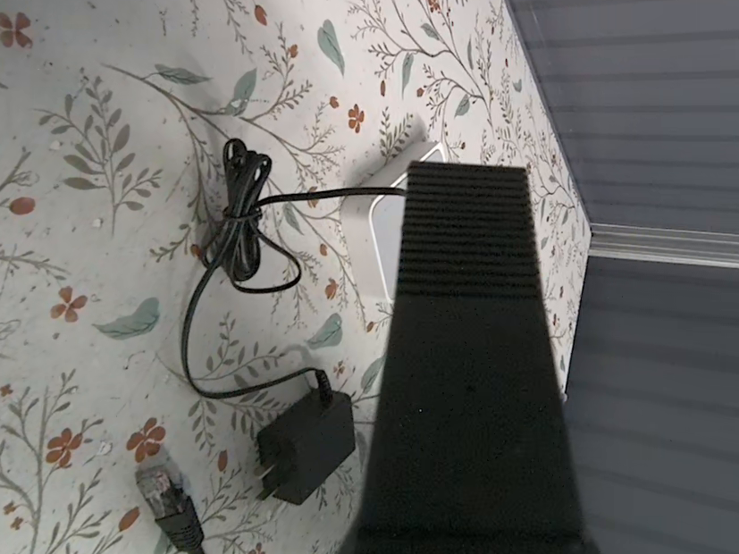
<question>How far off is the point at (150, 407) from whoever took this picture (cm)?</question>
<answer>28.4</answer>
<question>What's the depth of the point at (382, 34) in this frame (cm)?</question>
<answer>39.1</answer>
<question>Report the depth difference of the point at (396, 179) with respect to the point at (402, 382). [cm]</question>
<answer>32.4</answer>
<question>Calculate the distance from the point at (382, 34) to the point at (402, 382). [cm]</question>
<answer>35.2</answer>
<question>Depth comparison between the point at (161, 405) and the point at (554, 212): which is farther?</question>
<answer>point at (554, 212)</answer>
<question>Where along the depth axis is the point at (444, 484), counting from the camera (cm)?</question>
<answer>6.8</answer>
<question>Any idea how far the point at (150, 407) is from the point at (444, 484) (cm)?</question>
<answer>23.8</answer>
